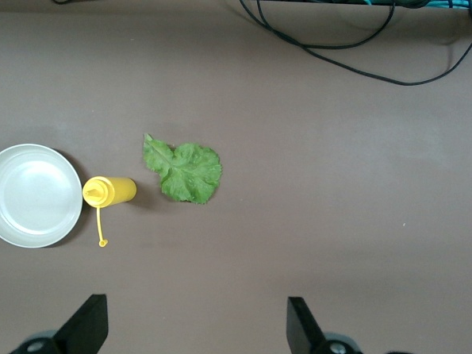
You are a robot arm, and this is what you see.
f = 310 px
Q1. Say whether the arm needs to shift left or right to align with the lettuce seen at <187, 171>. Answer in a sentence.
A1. With the gripper as reference, the lettuce seen at <187, 171> sits to the left.

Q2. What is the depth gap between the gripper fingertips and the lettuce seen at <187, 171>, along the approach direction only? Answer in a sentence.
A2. Along where the gripper points, the separation between its tips and the lettuce seen at <187, 171> is 435 mm.

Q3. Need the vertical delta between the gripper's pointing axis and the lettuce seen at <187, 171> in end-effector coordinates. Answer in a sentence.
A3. According to the wrist camera, the lettuce seen at <187, 171> sits relative to the claw's center line at 50 mm up.

